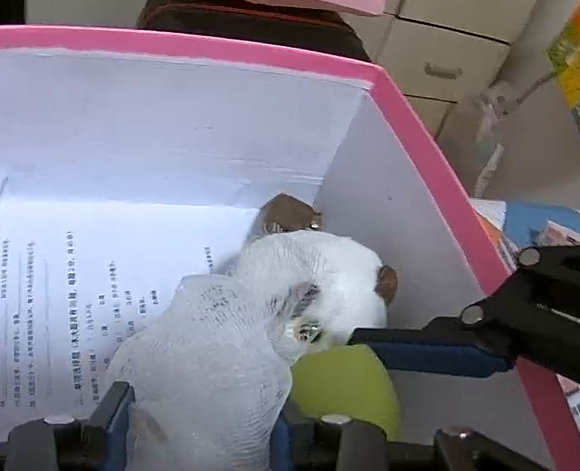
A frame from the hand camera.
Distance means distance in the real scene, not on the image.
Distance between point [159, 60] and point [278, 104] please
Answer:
6.5 cm
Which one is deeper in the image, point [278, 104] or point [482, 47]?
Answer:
point [482, 47]
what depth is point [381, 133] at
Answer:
27.5 cm
